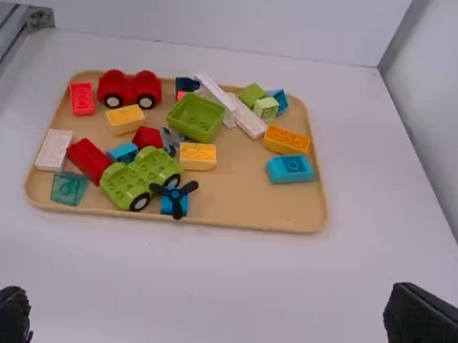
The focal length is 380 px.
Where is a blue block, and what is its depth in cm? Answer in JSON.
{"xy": [286, 168], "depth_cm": 50.8}
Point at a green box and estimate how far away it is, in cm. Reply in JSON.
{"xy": [194, 117], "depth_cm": 54.8}
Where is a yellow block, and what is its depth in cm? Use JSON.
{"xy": [197, 157], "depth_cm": 49.7}
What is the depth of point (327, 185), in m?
0.526
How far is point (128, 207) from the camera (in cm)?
43.6
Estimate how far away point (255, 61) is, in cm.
70.6
